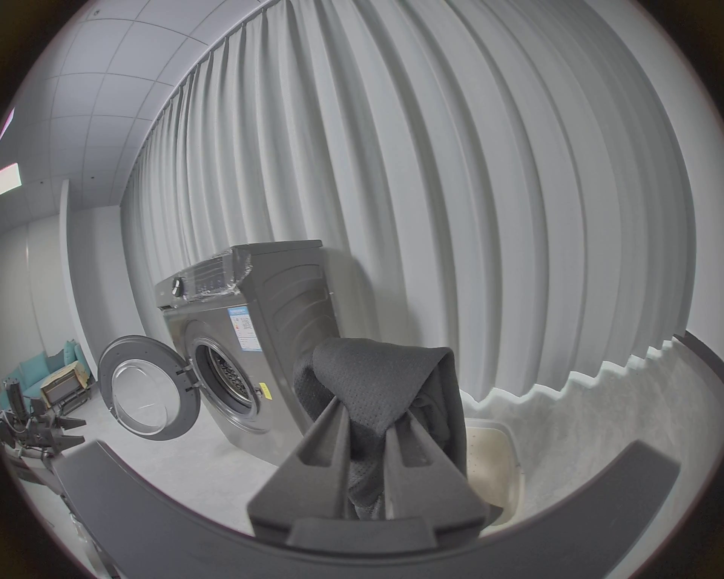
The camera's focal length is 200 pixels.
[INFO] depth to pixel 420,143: 59.6 centimeters.
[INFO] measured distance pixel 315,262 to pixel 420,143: 58.4 centimeters.
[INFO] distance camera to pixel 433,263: 70.6 centimeters.
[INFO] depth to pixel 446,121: 53.6 centimeters.
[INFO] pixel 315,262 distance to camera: 68.3 centimeters.
